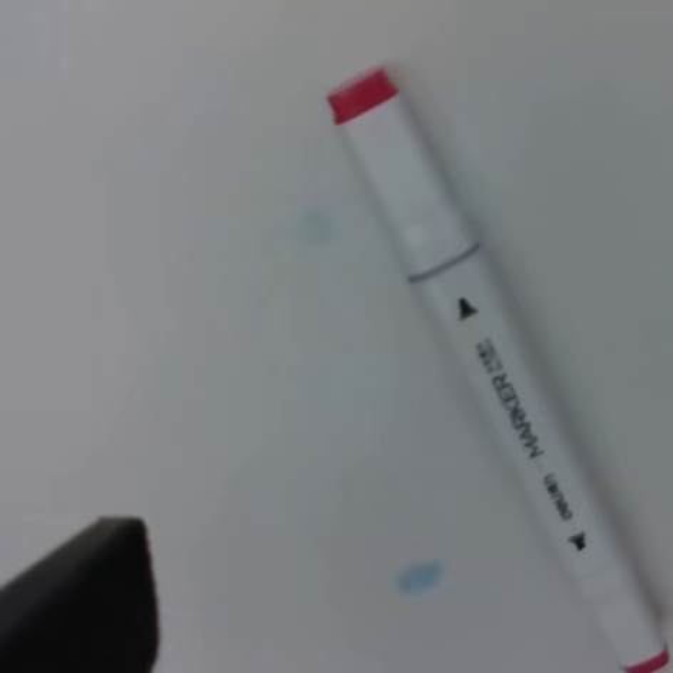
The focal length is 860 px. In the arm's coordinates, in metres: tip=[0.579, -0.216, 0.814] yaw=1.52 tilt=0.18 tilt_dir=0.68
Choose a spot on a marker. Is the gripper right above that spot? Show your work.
Marker: at (491, 367)
Where the gripper would land: (433, 302)
Offset right in the picture ≈ 0.013 m
Offset up in the picture ≈ -0.017 m
Picture right, in the arm's axes = (cos(yaw), sin(yaw)) = (cos(1.52), sin(1.52)) = (0.051, 0.999)
Picture up, in the arm's axes = (-sin(yaw), cos(yaw)) = (-0.999, 0.051)
Move = offset right * picture right + offset up * picture up = 0.013 * (0.051, 0.999) + (-0.017) * (-0.999, 0.051) = (0.018, 0.012) m
Goal = tip + move = (0.579, -0.216) + (0.018, 0.012) = (0.597, -0.204) m
Length of the move = sqrt(0.018^2 + 0.012^2) = 0.022 m
Lined up (within 0.02 m)? 0.022 >= 0.02, so no
